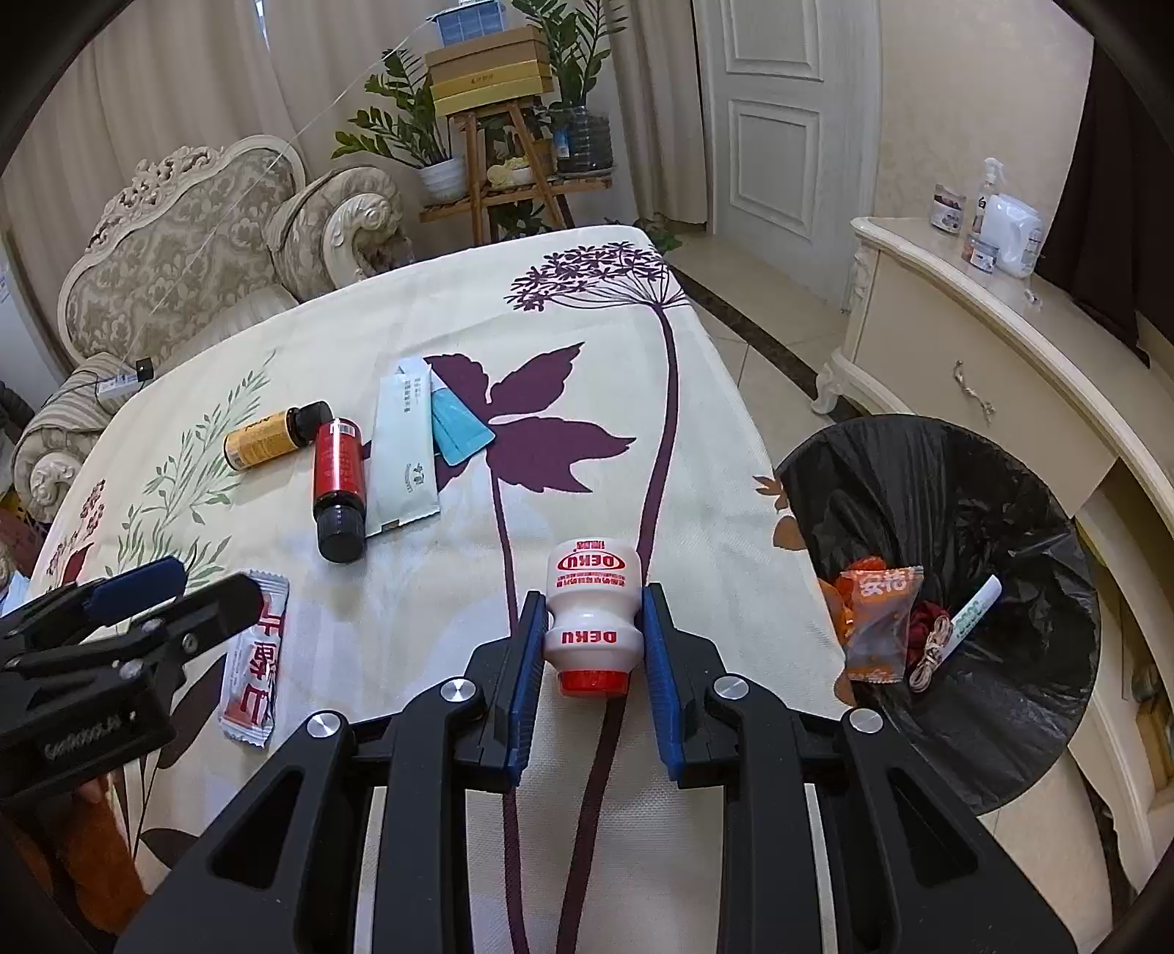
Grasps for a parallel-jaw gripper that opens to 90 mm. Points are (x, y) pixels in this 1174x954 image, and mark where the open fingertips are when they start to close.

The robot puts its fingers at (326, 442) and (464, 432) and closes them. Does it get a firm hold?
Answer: Yes

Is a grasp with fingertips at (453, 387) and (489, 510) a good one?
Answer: No

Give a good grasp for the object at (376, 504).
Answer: [[359, 417], [478, 401]]

